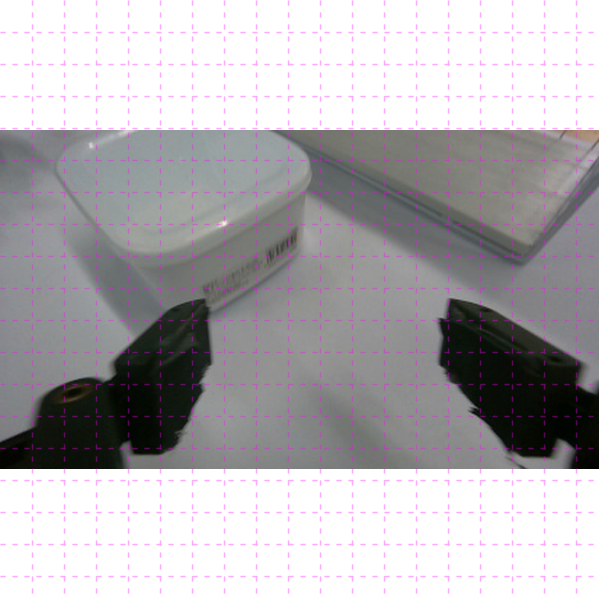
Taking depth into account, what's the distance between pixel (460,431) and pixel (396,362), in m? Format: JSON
{"estimate_m": 0.045}
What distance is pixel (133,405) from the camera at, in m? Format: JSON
{"estimate_m": 0.063}
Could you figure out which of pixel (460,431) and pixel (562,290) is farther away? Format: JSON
{"estimate": "pixel (562,290)"}
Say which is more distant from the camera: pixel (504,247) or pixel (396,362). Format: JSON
{"estimate": "pixel (504,247)"}
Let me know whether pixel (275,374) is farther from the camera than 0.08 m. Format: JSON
{"estimate": true}
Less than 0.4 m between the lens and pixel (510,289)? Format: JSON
{"estimate": true}
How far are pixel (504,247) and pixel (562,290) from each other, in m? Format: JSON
{"estimate_m": 0.043}
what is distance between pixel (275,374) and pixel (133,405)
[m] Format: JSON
{"estimate_m": 0.109}
